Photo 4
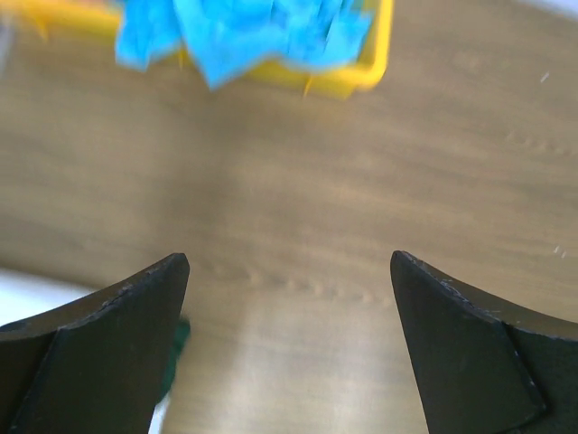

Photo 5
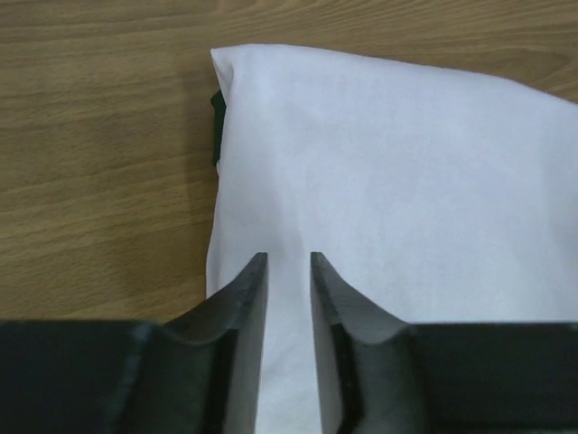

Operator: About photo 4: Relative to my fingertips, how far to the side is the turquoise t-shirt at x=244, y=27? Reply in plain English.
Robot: I'd say 1.3 in to the left.
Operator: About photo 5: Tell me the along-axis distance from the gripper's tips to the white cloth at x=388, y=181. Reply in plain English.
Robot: About 2.2 in, forward only.
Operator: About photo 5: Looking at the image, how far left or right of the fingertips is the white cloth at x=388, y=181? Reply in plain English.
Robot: Maybe 2.2 in to the right.
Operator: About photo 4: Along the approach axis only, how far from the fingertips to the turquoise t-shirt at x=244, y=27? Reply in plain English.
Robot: Around 8.0 in forward.
